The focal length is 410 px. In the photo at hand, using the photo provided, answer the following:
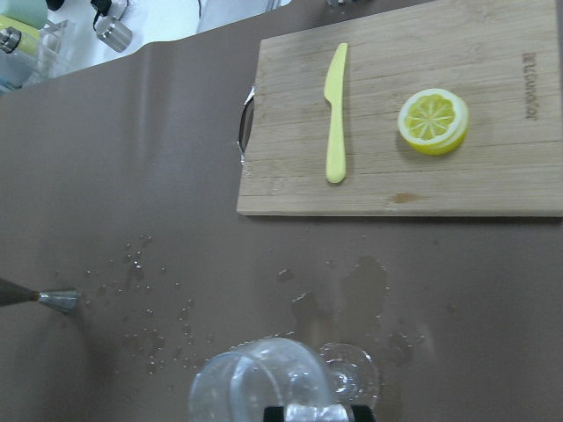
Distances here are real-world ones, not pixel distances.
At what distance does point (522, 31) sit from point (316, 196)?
0.254 meters

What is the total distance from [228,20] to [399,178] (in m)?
0.471

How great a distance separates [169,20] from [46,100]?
0.962ft

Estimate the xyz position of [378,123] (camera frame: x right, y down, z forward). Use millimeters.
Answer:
(102, -91, 430)

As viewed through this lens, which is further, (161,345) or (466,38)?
(161,345)

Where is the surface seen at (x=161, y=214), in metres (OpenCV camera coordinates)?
(-0.168, 0.006, 0.564)

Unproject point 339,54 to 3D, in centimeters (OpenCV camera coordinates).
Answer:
(6.7, -18.1, 47.3)

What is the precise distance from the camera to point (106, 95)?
2.292 feet

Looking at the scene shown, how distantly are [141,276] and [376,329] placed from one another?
324 millimetres

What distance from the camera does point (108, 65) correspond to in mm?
719

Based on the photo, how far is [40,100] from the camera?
0.795 m

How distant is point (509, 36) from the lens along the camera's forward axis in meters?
0.392

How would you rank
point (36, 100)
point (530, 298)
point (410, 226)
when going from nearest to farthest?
point (530, 298), point (410, 226), point (36, 100)

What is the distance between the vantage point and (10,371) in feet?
2.048

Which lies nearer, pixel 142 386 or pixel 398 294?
pixel 398 294

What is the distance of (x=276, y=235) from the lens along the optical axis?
0.471 metres

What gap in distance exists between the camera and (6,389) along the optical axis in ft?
2.021

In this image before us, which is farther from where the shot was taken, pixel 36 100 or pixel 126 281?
pixel 36 100

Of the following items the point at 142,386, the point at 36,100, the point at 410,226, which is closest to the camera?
the point at 410,226

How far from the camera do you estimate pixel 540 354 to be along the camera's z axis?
12.91 inches

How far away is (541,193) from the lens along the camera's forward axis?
34.5 cm

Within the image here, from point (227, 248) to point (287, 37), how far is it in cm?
27.9

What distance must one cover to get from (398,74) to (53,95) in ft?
2.180
